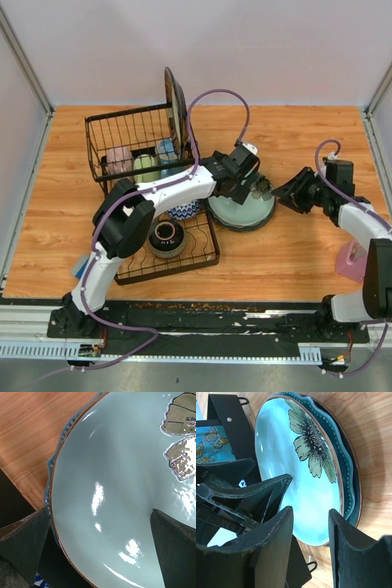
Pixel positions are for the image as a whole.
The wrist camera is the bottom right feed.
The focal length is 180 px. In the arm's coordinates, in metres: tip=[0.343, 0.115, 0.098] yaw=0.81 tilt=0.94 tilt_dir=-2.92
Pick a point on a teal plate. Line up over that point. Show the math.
Teal plate: pixel (348, 473)
Spot straight below the gripper: (341, 496)
Offset right in the image ≈ 0.001 m
Offset up in the image ≈ 0.022 m
Image right, in the arm's axes = (cos(yaw), sin(yaw)) = (cos(0.81), sin(0.81)) = (0.689, 0.724)
Image up, in the arm's axes = (-sin(yaw), cos(yaw)) = (-0.724, 0.689)
Move = offset right * image right + offset up * image up = 0.001 * (0.689, 0.724) + 0.022 * (-0.724, 0.689) = (-0.015, 0.016) m
Goal = tip + move = (0.343, 0.115) + (-0.015, 0.016) = (0.328, 0.131) m
Length of the move = sqrt((-0.015)^2 + 0.016^2) = 0.022 m
Lined up to begin with (within 0.02 m)? 0.022 >= 0.02, so no
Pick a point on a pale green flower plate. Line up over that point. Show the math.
Pale green flower plate: pixel (280, 453)
Spot straight below the gripper: (341, 496)
Offset right in the image ≈ -0.126 m
Offset up in the image ≈ 0.022 m
Image right, in the arm's axes = (cos(yaw), sin(yaw)) = (cos(0.81), sin(0.81)) = (0.689, 0.724)
Image up, in the arm's axes = (-sin(yaw), cos(yaw)) = (-0.724, 0.689)
Move = offset right * image right + offset up * image up = -0.126 * (0.689, 0.724) + 0.022 * (-0.724, 0.689) = (-0.103, -0.076) m
Goal = tip + move = (0.343, 0.115) + (-0.103, -0.076) = (0.240, 0.039) m
Length of the move = sqrt((-0.103)^2 + (-0.076)^2) = 0.128 m
Lined up to begin with (within 0.02 m)? 0.128 >= 0.02, so no
